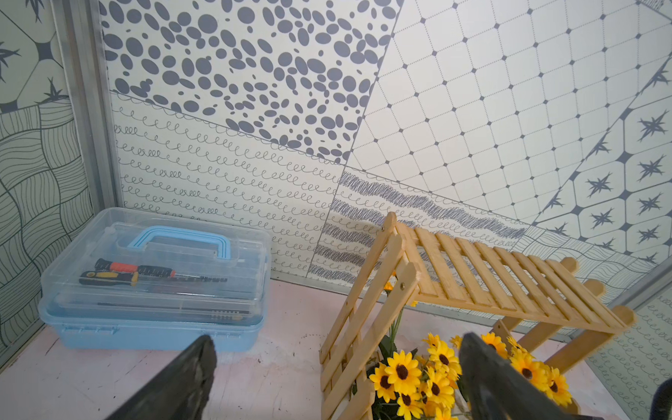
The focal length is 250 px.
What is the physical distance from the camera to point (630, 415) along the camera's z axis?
23.88 inches

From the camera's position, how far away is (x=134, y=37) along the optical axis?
0.348 meters

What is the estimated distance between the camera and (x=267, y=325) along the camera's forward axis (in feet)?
1.493

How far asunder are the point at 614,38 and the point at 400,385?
539mm

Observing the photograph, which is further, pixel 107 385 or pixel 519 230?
pixel 519 230

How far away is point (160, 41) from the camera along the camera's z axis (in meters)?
0.351

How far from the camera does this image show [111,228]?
379 millimetres

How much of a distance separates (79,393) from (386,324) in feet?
1.255

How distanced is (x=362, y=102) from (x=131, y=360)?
19.03 inches

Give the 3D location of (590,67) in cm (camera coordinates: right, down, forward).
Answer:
(38.9, -20.4, 37.9)

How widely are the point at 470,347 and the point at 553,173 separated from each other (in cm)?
53.3

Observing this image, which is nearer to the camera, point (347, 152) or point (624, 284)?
point (347, 152)

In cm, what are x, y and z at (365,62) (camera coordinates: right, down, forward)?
(4.4, -20.4, 37.0)

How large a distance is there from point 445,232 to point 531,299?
0.253 meters

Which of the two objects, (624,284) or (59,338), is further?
(624,284)

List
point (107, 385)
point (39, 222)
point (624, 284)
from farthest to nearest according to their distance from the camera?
point (624, 284) → point (39, 222) → point (107, 385)

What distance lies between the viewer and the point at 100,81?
36.6 centimetres

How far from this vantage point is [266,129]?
41.7 centimetres

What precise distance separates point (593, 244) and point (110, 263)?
90.6 centimetres

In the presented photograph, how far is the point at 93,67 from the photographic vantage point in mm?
347

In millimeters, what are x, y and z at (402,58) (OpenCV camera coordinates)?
(98, -210, 368)

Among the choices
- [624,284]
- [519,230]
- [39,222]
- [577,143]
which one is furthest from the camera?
[624,284]

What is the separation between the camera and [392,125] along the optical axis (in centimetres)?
41.6
